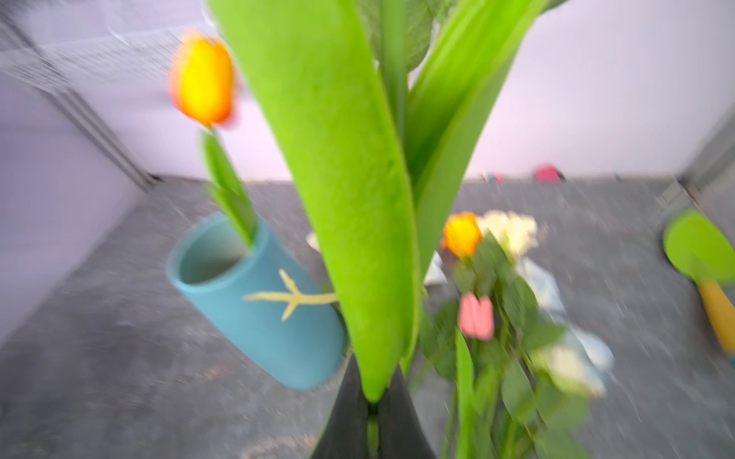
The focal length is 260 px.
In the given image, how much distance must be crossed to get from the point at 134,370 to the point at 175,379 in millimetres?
72

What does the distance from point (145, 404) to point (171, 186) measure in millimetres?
471

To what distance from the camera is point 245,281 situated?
0.18 meters

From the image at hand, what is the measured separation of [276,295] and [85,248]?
2.198 ft

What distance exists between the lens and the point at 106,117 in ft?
1.89

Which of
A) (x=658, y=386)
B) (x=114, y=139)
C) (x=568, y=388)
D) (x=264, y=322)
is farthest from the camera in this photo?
(x=114, y=139)

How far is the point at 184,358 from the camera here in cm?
36.3

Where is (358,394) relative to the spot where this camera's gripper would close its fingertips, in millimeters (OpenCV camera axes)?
(-4, -6, -23)

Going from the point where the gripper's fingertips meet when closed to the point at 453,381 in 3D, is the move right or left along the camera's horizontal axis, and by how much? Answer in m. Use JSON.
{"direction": "right", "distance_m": 0.098}

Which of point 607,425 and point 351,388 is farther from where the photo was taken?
point 607,425

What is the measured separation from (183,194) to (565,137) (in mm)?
790

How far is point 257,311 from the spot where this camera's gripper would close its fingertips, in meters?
0.13

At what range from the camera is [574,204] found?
1.424ft

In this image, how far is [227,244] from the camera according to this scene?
213 millimetres

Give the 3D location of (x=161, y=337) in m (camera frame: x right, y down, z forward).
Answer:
(-0.313, 0.161, 0.388)

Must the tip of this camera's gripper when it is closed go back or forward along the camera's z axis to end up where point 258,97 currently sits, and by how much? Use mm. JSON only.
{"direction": "back", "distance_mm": 52}

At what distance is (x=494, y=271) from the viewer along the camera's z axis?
32.0cm

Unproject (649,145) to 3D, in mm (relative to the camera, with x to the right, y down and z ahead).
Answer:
(445, -116, 407)

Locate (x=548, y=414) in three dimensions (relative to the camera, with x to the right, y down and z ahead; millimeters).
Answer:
(176, 175, 252)

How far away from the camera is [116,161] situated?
2.016ft

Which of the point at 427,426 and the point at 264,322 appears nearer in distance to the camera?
the point at 264,322

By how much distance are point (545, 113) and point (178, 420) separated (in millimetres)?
649

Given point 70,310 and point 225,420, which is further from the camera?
point 70,310

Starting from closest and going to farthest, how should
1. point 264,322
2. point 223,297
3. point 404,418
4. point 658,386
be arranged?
point 404,418, point 223,297, point 264,322, point 658,386

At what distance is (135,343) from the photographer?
0.39 meters

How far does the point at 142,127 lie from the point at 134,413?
1.759 feet

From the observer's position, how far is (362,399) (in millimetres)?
71
